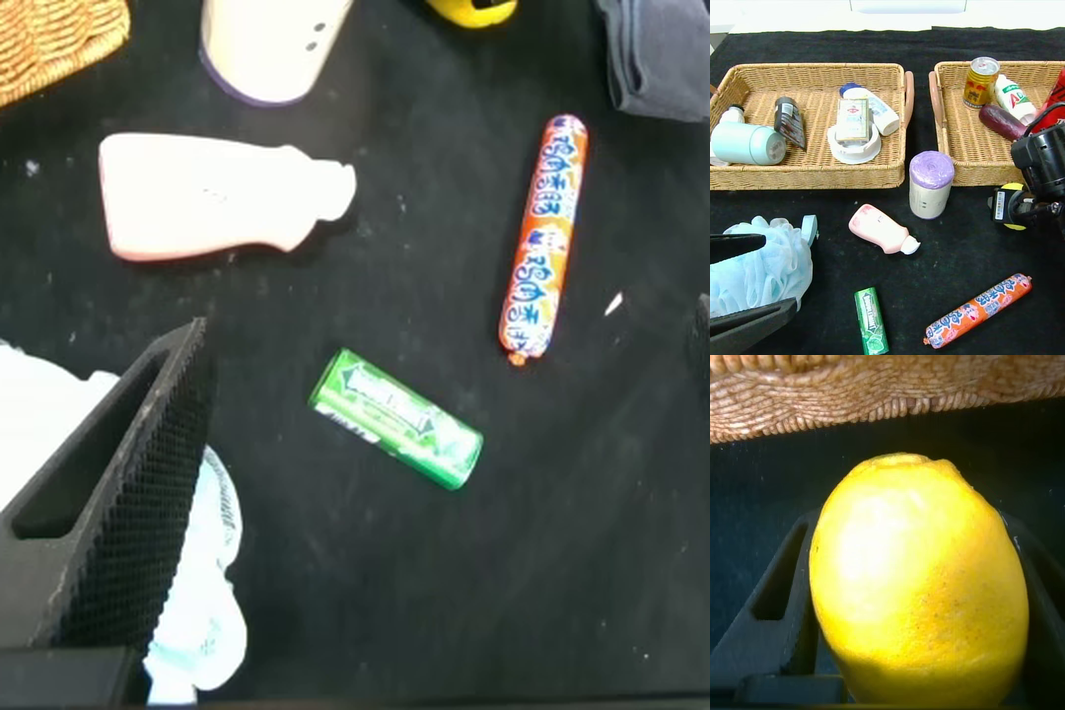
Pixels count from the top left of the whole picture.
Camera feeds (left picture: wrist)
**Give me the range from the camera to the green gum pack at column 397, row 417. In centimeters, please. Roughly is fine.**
It's about 29 cm away.

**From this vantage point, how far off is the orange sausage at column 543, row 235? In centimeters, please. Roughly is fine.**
I'd estimate 35 cm.

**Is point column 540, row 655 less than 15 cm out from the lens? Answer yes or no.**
no

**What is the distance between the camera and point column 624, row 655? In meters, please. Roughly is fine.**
It's about 0.31 m away.

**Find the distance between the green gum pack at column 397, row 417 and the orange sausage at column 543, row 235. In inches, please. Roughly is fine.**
That's roughly 5 in.

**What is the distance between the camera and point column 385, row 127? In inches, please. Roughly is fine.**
I'd estimate 14 in.

